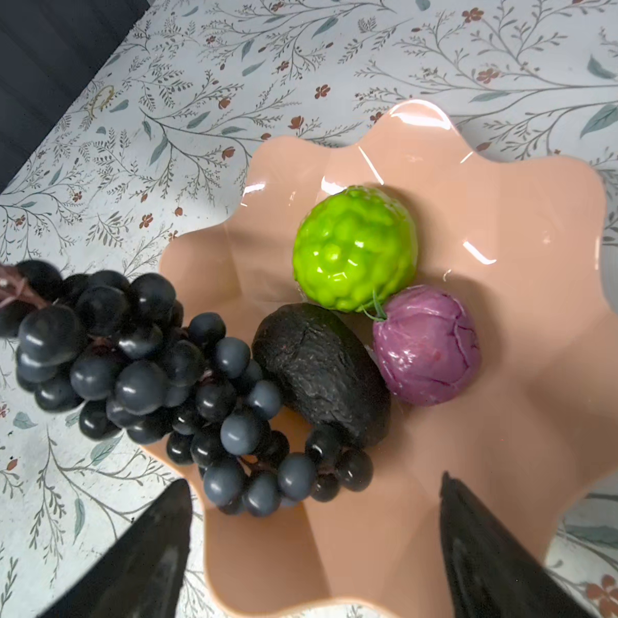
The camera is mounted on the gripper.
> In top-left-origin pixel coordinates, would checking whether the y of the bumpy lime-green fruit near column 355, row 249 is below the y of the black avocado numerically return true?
Yes.
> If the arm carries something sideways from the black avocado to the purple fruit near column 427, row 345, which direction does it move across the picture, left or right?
Right.
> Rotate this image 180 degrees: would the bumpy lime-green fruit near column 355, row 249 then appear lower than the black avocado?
Yes.
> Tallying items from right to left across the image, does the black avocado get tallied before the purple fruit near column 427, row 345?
No.
